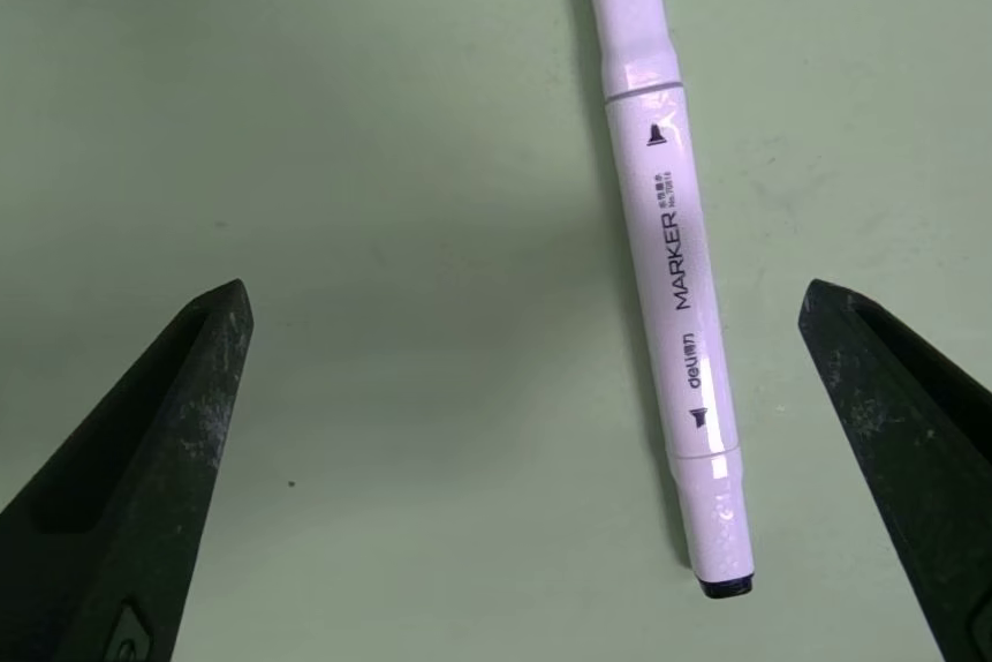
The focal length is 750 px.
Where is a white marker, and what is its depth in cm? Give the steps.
Position in the image: (673, 254)
Endpoints: (631, 258), (708, 246)
Apparent span = sqrt((708 - 631)**2 + (258 - 246)**2) = 78 px
Actual span ~ 1.6 cm
Distance = focal length * actual span / apparent span = 750 * 1.6 / 78 = 15.4 cm
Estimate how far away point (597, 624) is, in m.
0.19
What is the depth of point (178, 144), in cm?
17.2
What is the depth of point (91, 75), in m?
0.17
